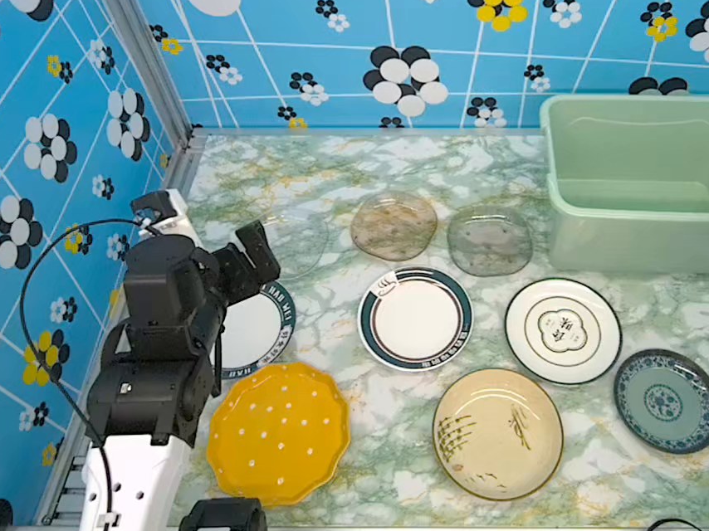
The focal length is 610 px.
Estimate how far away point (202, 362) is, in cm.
52.2
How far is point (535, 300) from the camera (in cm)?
98.5
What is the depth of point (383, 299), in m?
0.980
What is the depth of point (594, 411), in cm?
87.7
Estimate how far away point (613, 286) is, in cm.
100.5
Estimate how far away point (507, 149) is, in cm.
120.6
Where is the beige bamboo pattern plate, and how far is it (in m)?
(498, 433), 0.855 m
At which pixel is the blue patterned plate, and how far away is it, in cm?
(665, 397), 88.4 cm
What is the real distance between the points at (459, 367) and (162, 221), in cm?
49.7
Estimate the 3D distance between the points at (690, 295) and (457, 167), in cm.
46.7
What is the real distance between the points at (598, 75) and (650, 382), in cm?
57.0
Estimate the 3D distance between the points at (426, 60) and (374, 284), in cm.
43.2
